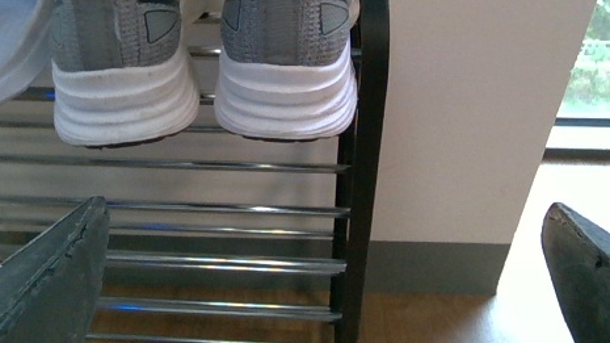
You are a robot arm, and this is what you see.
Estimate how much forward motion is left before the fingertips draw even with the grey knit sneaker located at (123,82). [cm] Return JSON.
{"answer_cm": 16.5}
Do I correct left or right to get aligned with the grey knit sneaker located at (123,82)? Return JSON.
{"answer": "left"}
